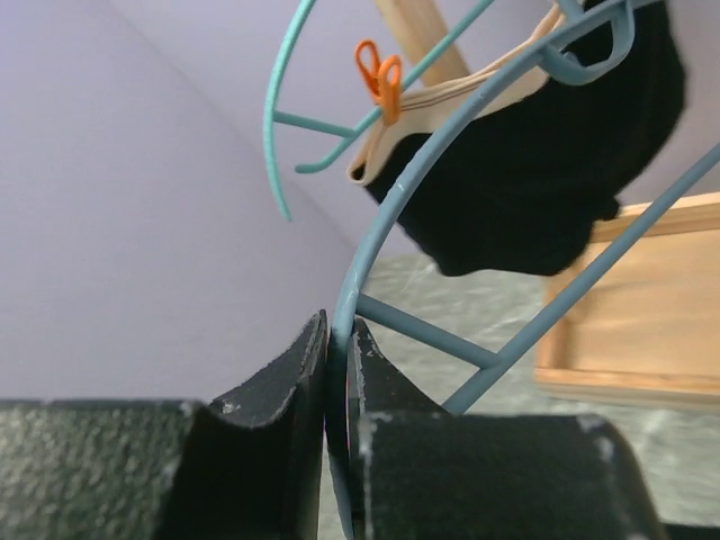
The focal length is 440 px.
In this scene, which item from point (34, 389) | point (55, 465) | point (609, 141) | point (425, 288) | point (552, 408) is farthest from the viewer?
point (425, 288)

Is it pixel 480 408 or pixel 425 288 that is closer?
pixel 480 408

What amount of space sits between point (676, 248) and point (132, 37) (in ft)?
2.43

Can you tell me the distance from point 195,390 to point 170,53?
460 mm

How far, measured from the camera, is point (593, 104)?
338 mm

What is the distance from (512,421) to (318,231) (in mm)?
771

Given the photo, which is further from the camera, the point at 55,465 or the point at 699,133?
the point at 699,133

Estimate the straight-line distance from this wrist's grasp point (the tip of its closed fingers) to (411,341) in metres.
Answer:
0.56

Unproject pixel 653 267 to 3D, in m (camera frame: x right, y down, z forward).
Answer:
(0.360, -0.007, 0.532)

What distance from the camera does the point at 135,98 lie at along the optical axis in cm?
56.5

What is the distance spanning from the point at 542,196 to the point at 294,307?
45.9cm

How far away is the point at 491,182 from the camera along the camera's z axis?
1.169 feet

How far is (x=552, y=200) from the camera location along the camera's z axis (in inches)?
14.70

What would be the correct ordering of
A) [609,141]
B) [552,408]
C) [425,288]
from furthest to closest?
1. [425,288]
2. [552,408]
3. [609,141]

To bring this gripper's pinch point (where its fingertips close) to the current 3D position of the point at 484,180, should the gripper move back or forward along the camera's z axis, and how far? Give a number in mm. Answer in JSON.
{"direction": "forward", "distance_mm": 206}

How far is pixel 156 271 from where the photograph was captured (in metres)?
0.56

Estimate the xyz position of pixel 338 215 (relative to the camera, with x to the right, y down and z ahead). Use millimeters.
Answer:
(-37, -105, 810)

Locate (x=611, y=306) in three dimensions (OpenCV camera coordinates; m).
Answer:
(0.310, 0.041, 0.535)

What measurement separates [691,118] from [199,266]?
60.9 centimetres

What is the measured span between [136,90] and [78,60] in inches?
2.71

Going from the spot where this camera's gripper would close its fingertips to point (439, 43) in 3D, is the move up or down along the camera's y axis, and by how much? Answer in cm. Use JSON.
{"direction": "up", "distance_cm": 17.7}

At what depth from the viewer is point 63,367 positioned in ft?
1.53

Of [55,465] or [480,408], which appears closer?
[55,465]

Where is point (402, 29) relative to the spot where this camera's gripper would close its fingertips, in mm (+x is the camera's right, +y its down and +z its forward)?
(36, -184, 150)

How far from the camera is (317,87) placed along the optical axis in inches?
22.74

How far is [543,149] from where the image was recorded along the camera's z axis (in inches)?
13.45

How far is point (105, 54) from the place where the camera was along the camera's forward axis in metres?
0.54
